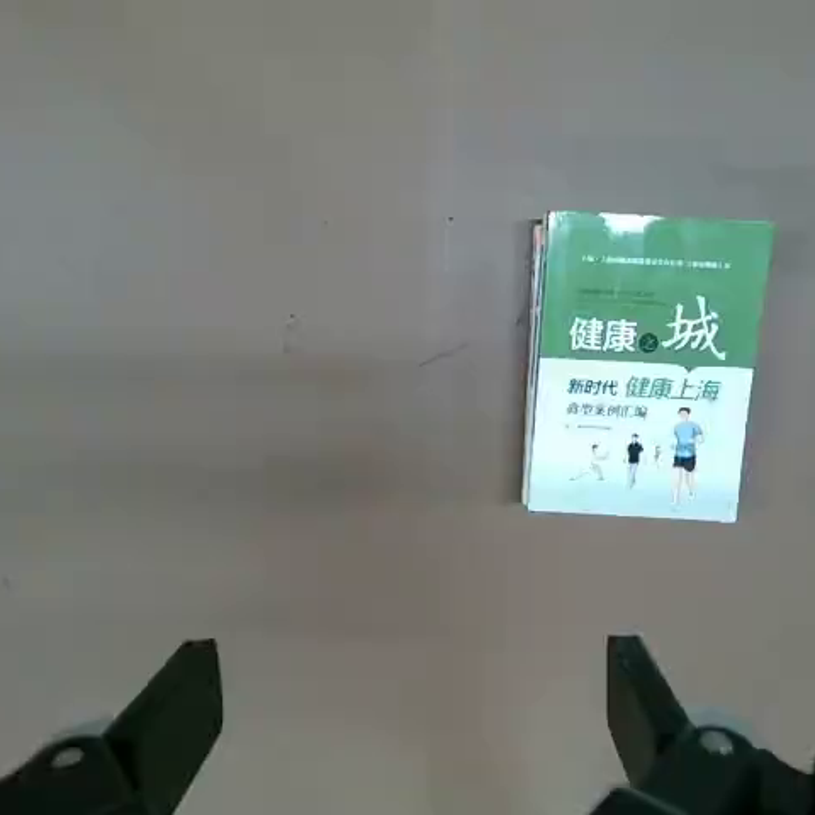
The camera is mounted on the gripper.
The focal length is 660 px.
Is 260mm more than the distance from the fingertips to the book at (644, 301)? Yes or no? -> no
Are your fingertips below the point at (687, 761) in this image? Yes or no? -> no
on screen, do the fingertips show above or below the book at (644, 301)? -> below
